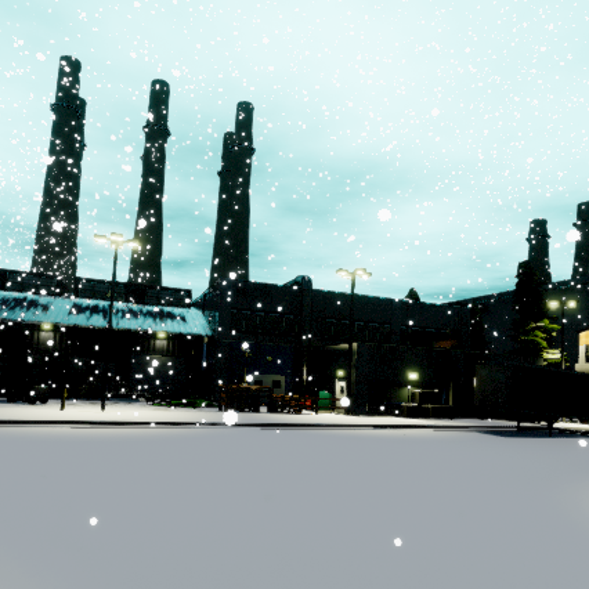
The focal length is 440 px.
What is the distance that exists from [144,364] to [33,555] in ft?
115

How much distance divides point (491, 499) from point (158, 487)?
833 centimetres

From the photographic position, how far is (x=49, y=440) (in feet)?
50.9

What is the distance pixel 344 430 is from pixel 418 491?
40.2ft

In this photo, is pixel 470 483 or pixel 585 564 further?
pixel 470 483

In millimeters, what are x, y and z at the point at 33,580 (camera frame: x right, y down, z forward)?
(-3469, 3814, 5415)

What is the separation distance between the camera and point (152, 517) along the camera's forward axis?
8075 mm

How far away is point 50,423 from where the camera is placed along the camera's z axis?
62.0 feet

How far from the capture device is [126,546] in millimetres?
6665

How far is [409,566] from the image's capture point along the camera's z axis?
21.7 ft

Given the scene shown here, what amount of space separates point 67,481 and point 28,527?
10.4 feet

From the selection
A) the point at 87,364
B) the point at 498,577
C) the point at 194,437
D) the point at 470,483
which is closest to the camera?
the point at 498,577

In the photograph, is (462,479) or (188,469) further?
(462,479)

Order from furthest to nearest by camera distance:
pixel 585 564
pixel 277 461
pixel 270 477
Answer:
1. pixel 277 461
2. pixel 270 477
3. pixel 585 564

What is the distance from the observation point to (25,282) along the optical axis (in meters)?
39.7

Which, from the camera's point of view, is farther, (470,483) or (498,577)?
(470,483)

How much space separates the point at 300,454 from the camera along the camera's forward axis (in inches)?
618

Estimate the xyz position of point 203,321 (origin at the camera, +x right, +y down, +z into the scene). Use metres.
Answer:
(-8.18, 2.67, 39.28)

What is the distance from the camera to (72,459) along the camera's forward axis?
497 inches

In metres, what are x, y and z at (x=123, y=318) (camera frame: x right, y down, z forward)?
(-14.08, 2.21, 35.78)

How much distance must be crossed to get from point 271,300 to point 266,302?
0.50 m

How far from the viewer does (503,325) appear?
64.7 meters

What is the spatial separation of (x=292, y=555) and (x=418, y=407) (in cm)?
2504
